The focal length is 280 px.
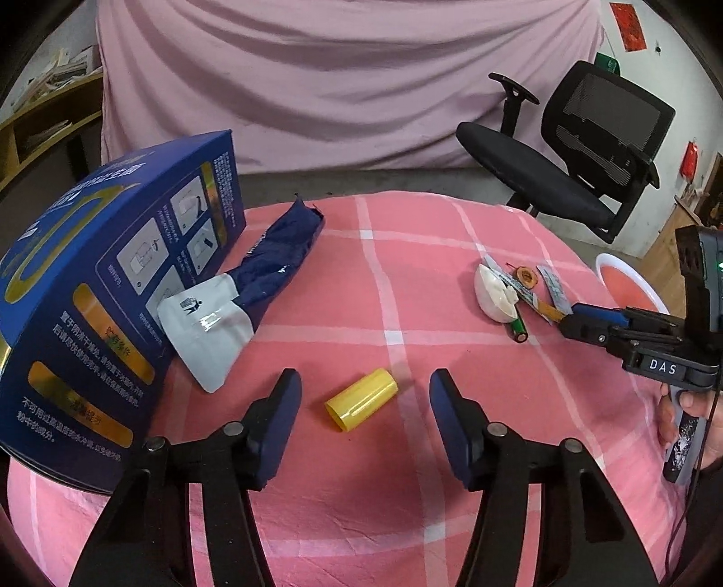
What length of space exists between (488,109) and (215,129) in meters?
0.93

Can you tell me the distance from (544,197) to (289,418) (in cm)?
61.8

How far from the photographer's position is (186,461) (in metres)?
0.06

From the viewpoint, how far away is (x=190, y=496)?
0.235 ft

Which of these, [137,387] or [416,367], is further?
[416,367]

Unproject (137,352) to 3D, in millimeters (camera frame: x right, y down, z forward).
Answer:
(-87, 19, 80)

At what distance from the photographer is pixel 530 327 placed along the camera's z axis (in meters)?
0.17

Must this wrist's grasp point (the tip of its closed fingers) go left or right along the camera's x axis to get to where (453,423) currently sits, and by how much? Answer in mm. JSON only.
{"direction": "right", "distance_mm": 30}

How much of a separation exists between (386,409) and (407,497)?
41mm

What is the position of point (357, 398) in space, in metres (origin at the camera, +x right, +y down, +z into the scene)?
(-0.002, 0.036, 0.103)

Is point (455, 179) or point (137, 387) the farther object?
point (455, 179)

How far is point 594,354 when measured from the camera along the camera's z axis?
162 millimetres

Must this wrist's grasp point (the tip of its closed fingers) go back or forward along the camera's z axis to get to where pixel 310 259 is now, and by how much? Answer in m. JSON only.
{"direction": "forward", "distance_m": 0.046}

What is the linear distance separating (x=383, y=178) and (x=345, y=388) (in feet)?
3.50

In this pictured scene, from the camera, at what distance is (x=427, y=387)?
127 mm

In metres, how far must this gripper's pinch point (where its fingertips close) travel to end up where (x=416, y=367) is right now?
0.03

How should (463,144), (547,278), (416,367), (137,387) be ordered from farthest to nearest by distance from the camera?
(463,144)
(547,278)
(416,367)
(137,387)

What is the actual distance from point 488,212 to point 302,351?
0.27 m

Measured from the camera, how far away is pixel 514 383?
0.14 meters

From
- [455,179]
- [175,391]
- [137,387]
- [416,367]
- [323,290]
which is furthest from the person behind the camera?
[455,179]

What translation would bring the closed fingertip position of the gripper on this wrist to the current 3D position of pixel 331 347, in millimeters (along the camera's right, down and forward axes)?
(-15, -14, 2)

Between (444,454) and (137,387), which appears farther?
(444,454)

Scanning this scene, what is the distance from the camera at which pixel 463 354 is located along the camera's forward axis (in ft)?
0.47

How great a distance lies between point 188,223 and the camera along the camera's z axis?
4.25 inches

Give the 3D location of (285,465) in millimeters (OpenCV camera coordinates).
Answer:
(-30, 62, 91)

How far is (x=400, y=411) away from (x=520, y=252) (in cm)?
21.9

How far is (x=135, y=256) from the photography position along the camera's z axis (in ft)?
0.25
